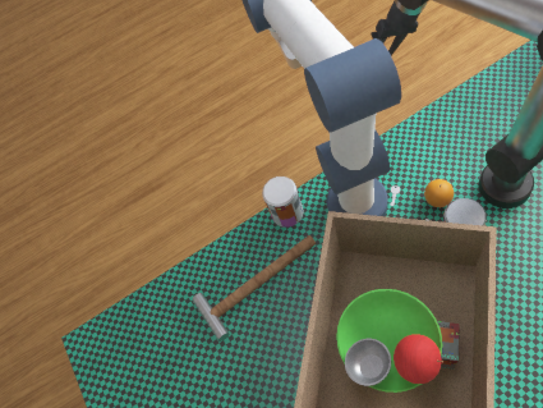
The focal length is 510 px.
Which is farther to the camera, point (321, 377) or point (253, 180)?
point (253, 180)

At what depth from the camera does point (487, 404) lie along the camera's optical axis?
29.85 inches

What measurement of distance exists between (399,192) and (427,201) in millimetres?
73

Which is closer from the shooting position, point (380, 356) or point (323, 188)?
point (380, 356)

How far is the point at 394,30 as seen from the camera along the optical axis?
1.044m

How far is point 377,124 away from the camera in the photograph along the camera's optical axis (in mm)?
2081

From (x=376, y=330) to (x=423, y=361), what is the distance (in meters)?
0.131

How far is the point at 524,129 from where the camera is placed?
0.872 metres

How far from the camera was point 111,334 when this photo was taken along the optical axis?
1123 mm

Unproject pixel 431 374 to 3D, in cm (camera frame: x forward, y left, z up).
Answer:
(80.6, -25.6, -27.2)

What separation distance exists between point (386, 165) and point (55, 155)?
6.086ft

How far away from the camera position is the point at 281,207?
3.521ft

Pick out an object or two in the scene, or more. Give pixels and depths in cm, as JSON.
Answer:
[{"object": "can", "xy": [282, 201], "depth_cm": 106.6}, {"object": "hammer", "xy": [247, 289], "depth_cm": 108.2}, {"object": "bowl", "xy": [368, 362], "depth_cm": 90.2}]

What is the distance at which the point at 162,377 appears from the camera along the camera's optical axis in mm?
1054

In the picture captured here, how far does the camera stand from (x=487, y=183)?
3.519 ft

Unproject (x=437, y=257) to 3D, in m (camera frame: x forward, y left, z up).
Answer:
(1.028, -0.339, -0.109)

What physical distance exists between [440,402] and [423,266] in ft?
0.869
